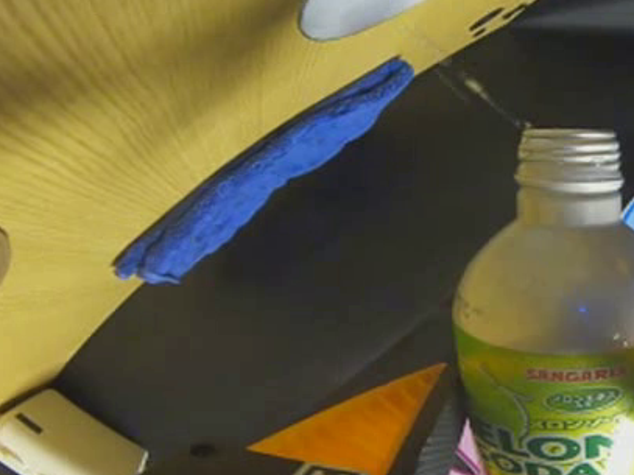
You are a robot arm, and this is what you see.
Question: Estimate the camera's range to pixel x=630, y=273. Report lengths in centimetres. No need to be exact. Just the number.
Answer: 9

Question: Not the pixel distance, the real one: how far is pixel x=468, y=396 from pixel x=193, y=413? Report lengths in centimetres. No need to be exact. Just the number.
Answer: 50

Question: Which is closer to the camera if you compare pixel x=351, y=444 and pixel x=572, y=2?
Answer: pixel x=351, y=444

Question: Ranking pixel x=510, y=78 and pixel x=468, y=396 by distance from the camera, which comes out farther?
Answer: pixel x=510, y=78

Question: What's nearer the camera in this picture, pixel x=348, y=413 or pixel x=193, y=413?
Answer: pixel x=348, y=413

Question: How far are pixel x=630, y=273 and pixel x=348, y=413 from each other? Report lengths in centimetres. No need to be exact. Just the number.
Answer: 8

